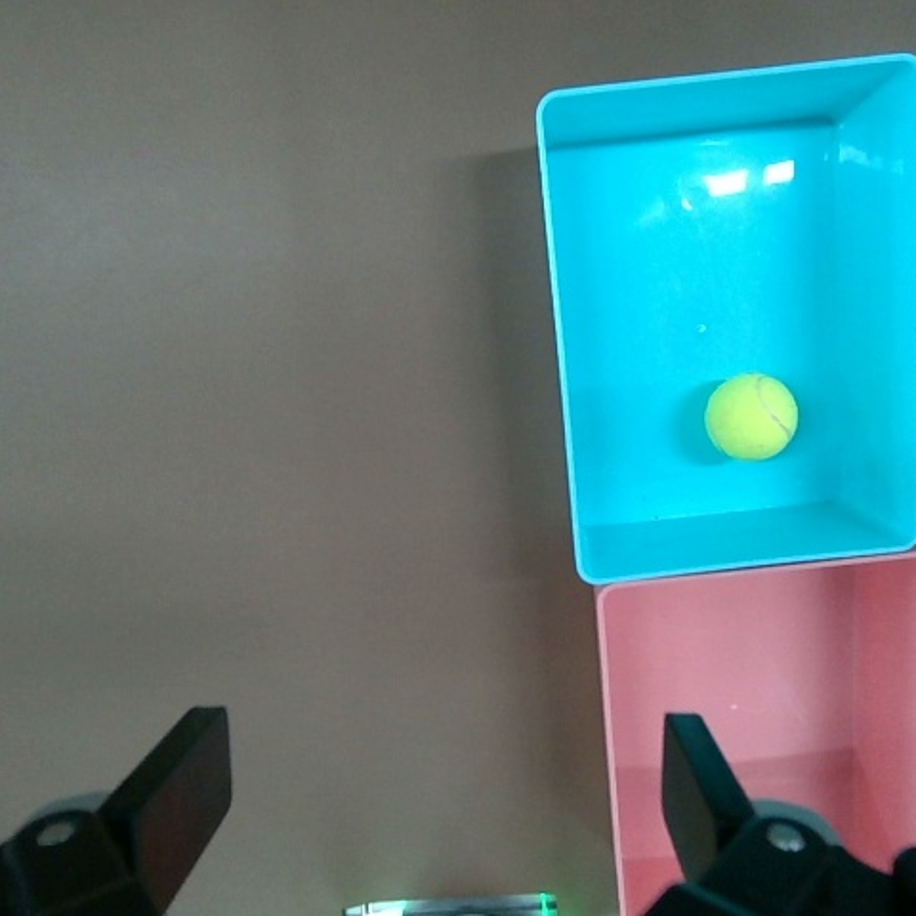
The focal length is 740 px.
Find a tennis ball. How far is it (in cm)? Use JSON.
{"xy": [752, 409], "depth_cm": 53.0}
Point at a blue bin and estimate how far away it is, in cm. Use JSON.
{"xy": [735, 214], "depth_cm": 55.6}
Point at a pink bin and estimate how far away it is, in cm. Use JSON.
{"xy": [804, 663], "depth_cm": 63.0}
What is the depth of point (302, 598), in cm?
61.1
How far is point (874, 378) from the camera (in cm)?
53.0
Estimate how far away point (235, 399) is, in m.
0.579
